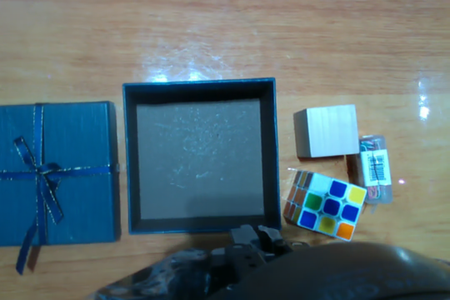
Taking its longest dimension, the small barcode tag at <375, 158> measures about 0.034 m.
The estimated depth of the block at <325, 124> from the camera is 0.379 m.
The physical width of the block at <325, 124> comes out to 0.064 m.
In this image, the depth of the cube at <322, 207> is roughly 0.373 m.
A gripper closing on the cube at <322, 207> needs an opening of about 0.073 m.
